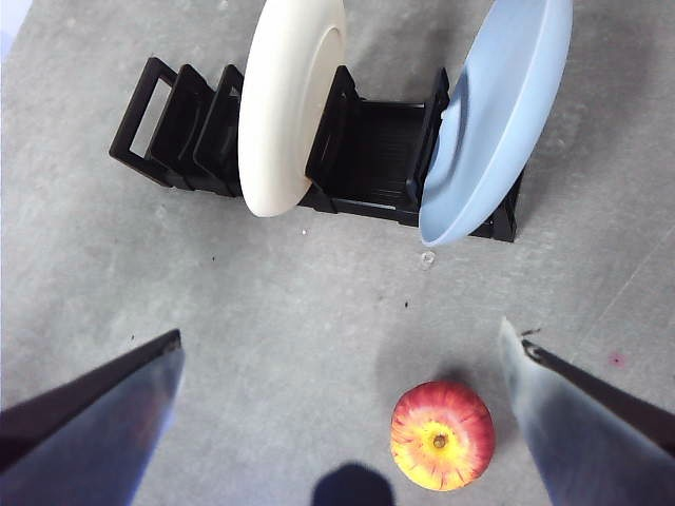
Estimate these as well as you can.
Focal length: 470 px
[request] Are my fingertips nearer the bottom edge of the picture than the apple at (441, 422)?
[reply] No
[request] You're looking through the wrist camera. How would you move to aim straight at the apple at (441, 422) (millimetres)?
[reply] Right 63 mm, down 145 mm
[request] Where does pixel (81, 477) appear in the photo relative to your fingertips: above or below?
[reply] Below
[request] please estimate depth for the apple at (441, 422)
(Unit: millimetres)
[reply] 313 mm
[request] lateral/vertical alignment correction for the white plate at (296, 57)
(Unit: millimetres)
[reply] Left 31 mm, up 78 mm
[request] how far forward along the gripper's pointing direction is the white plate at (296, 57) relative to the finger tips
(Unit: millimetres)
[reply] 216 mm
